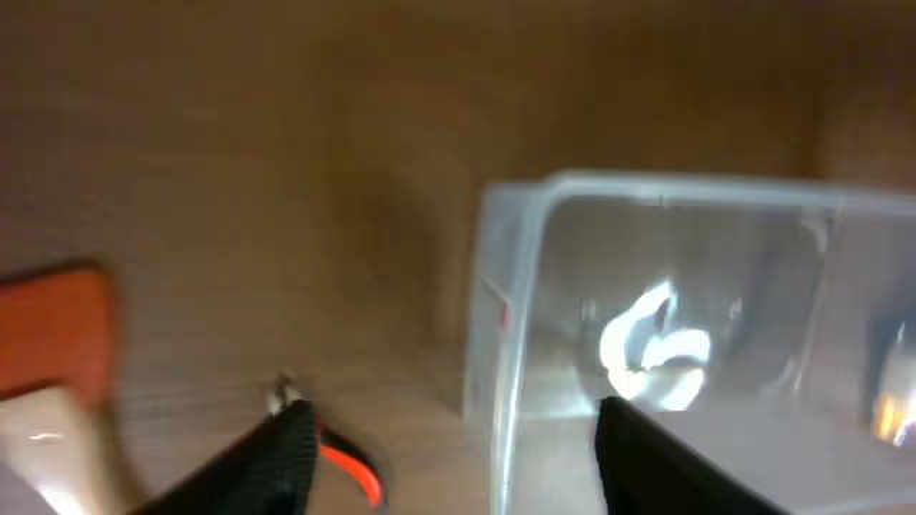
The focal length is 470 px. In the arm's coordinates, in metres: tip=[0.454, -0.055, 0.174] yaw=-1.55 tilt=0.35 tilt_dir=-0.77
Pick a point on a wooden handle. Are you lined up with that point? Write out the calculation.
Wooden handle: at (49, 435)
Where the gripper would land: (378, 249)
Gap right in the image ~ -0.170 m
Gap up in the image ~ -0.087 m
Image right, in the arm's axes = (cos(yaw), sin(yaw)) = (cos(-1.55), sin(-1.55)) = (0.021, -1.000)
Image up, in the arm's axes = (-sin(yaw), cos(yaw)) = (1.000, 0.021)
Move = gap right * image right + gap up * image up = -0.170 * (0.021, -1.000) + (-0.087) * (1.000, 0.021) = (-0.091, 0.168) m
Goal = tip + move = (0.454, -0.055) + (-0.091, 0.168) = (0.363, 0.113) m
Length of the move = sqrt((-0.091)**2 + 0.168**2) = 0.191 m
Lined up (within 0.02 m)? 0.191 >= 0.02, so no
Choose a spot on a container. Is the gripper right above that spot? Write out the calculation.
Container: at (702, 295)
Where the gripper would land: (378, 249)
Gap right in the image ~ 0.233 m
Gap up in the image ~ -0.043 m
Image right, in the arm's axes = (cos(yaw), sin(yaw)) = (cos(-1.55), sin(-1.55)) = (0.021, -1.000)
Image up, in the arm's axes = (-sin(yaw), cos(yaw)) = (1.000, 0.021)
Move = gap right * image right + gap up * image up = 0.233 * (0.021, -1.000) + (-0.043) * (1.000, 0.021) = (-0.038, -0.234) m
Goal = tip + move = (0.454, -0.055) + (-0.038, -0.234) = (0.416, -0.289) m
Length of the move = sqrt((-0.038)**2 + (-0.234)**2) = 0.237 m
Lined up (within 0.02 m)? 0.237 >= 0.02, so no
